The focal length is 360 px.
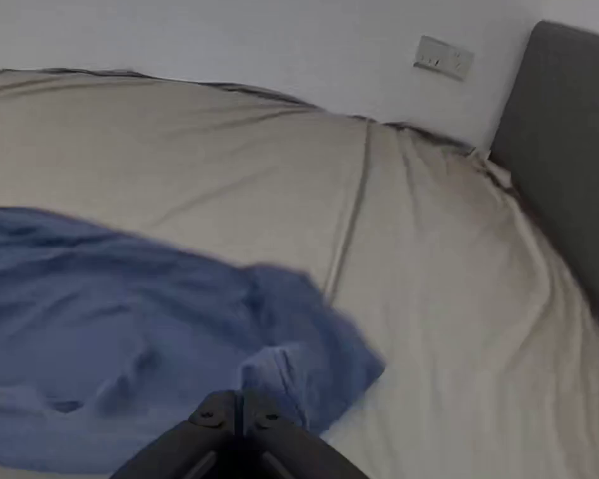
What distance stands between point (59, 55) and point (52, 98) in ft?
1.088

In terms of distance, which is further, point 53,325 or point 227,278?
point 227,278

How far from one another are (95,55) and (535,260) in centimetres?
135.4

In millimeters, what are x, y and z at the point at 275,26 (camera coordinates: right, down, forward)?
(-48, -622, 932)

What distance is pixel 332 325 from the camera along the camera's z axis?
378mm

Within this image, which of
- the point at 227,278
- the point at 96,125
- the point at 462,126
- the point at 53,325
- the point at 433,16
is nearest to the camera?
the point at 53,325

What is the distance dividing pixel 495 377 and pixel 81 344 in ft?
1.553

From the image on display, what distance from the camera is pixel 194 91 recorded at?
3.183 ft

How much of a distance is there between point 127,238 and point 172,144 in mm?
319

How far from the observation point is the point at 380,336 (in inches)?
15.97

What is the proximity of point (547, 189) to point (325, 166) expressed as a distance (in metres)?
0.579

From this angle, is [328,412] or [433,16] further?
[433,16]

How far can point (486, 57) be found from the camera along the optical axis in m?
0.949

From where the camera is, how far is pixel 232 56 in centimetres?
98.8

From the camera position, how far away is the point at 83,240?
1.281 feet

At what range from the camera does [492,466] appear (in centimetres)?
29.7

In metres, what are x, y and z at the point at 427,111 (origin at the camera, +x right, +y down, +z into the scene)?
(0.420, -0.406, 1.074)

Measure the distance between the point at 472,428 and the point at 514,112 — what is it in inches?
38.38

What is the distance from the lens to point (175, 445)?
72mm

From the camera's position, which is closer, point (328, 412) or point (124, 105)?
point (328, 412)

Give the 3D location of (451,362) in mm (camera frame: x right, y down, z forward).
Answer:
(188, 145, 398)

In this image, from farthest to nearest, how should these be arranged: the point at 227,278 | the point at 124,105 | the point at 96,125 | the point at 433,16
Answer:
the point at 433,16 → the point at 124,105 → the point at 96,125 → the point at 227,278

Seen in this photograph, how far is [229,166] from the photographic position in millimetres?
642
